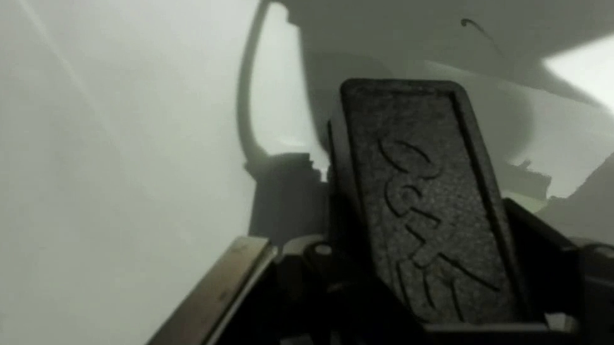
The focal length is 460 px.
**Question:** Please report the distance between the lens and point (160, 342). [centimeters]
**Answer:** approximately 8.9 centimeters

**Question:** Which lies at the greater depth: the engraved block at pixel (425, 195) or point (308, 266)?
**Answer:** the engraved block at pixel (425, 195)

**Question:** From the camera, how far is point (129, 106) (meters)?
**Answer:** approximately 0.223 meters

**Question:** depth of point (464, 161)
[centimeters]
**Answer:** approximately 14.8 centimeters

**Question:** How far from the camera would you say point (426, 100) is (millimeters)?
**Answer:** approximately 161 millimeters

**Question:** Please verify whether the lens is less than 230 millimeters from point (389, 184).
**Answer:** yes

